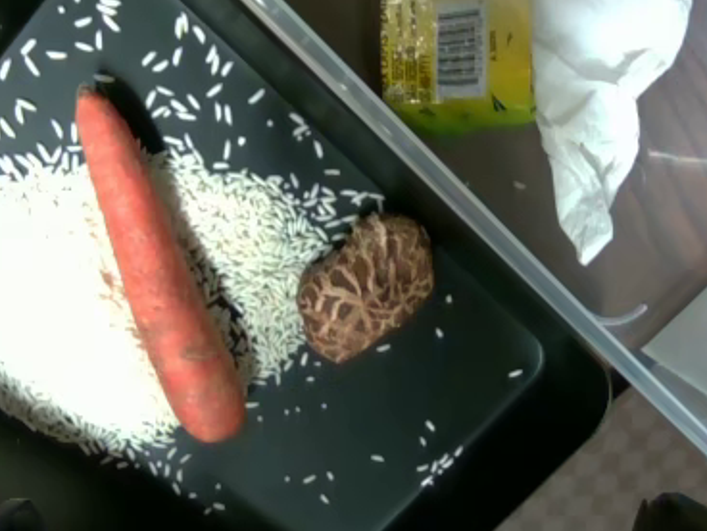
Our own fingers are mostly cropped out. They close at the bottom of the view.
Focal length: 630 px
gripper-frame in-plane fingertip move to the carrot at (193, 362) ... left 0.055 metres, down 0.047 metres
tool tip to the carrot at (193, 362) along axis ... 0.127 metres
